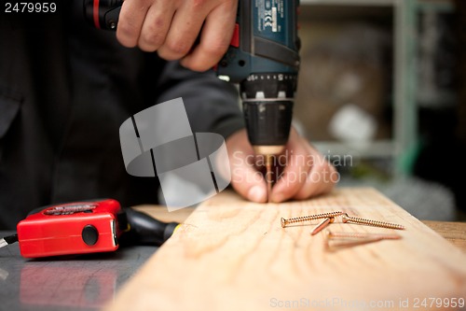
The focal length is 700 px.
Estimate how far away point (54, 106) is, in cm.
82.4
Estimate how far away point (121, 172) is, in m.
0.90
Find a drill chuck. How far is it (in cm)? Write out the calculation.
Pixel: (268, 109)
Endpoints: (267, 153), (269, 73)
Size in pixels = sqrt((269 - 267)^2 + (153 - 73)^2) = 80 px
Actual size ≈ 8.2 cm
Depth = focal length * actual size / size in pixels = 700 * 8.2 / 80 = 71.7 cm
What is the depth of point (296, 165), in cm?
74.0
